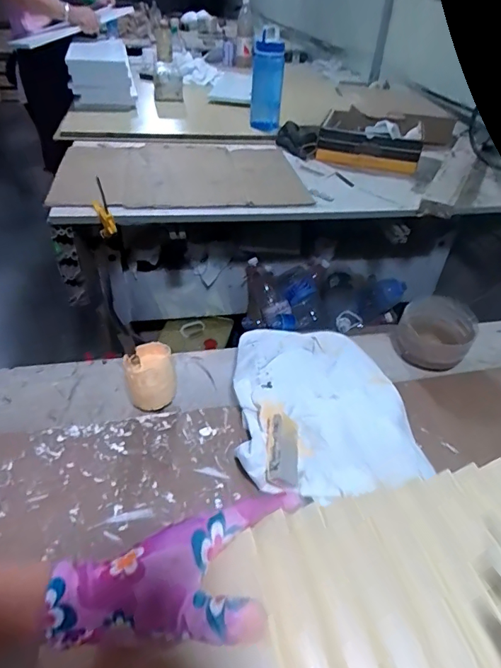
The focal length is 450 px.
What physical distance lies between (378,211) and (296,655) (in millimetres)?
1076

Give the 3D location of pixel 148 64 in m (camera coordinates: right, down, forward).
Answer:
(-0.548, -1.446, 2.394)

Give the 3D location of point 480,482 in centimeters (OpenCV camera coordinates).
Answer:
(17.2, 11.2, 33.6)

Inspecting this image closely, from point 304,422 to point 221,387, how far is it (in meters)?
0.133

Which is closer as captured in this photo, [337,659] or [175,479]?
[337,659]

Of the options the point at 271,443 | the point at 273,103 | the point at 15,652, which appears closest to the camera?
the point at 15,652

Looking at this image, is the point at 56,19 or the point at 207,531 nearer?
the point at 207,531

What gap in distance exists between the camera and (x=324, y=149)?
139.1 cm

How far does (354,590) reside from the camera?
1.012 ft

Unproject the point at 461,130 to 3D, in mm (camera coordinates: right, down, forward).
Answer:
(756, -728, 1599)

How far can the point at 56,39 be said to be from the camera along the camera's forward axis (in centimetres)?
193.0

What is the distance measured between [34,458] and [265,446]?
0.251 m

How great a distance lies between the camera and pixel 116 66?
5.219 feet

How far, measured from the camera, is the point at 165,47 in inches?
87.14

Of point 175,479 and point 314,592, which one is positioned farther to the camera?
point 175,479

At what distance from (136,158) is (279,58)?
60.0 cm

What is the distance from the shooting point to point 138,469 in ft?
1.584

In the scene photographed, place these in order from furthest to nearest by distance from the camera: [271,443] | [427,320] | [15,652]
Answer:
[427,320], [271,443], [15,652]

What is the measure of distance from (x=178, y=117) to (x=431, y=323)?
1.567m

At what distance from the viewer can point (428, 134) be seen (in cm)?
152.3

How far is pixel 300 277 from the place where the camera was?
60.49 inches

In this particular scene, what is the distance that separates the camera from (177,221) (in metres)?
1.087

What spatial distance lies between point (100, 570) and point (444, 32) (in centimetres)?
289.0
